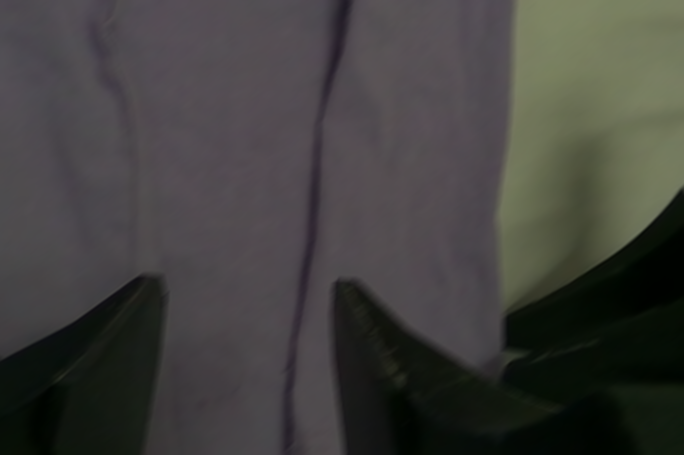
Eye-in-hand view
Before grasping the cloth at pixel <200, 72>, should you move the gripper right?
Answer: no
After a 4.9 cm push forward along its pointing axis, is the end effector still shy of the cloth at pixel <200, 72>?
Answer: yes
